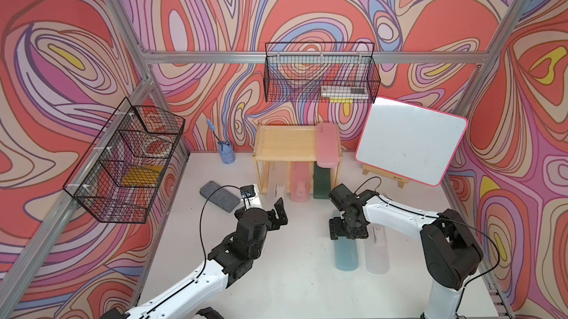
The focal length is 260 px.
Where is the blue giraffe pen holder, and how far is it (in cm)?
(227, 155), 114.7 cm
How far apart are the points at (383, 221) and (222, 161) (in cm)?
80.0
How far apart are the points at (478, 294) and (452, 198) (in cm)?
38.9
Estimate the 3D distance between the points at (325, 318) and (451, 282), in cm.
45.0
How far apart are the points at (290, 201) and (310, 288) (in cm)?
33.3
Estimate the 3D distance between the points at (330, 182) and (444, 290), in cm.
59.6
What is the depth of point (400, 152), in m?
1.051
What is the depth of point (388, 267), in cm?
88.4
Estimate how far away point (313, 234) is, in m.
0.983
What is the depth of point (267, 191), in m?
1.051
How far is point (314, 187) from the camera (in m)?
1.052
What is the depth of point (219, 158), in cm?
118.9
